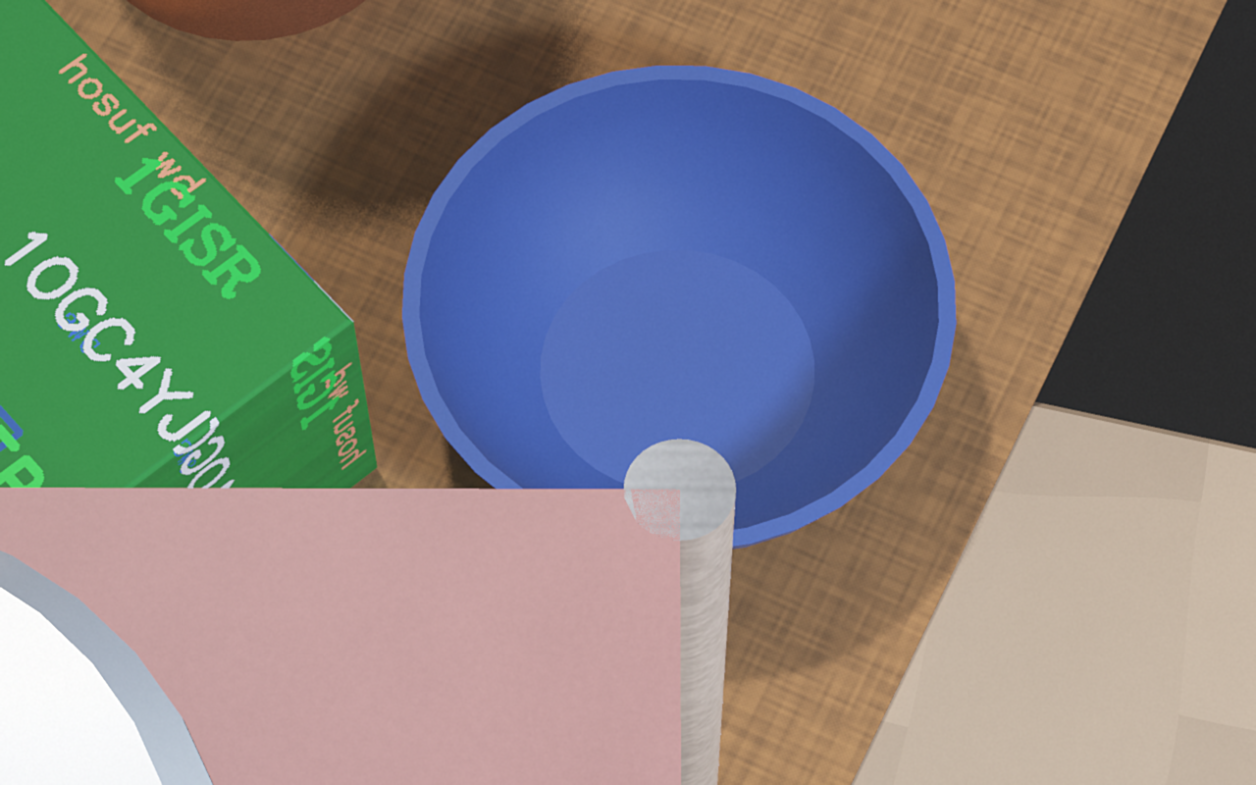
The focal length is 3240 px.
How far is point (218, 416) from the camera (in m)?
0.527
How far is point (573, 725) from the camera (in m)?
0.311
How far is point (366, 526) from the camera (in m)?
0.321
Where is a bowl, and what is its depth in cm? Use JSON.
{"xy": [681, 292], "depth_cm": 59.8}
